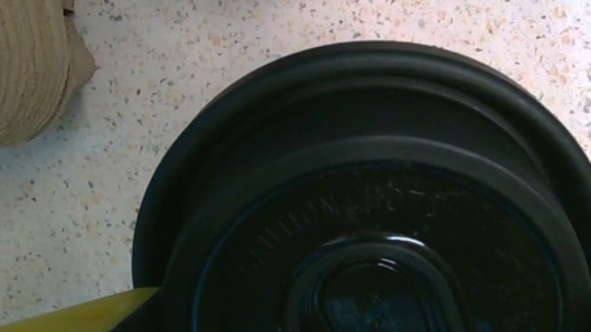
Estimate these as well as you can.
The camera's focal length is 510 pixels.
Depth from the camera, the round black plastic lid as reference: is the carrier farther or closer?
Farther
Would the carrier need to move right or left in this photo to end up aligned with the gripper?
Right
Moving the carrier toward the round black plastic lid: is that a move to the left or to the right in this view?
Right
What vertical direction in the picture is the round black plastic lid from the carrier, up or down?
Down
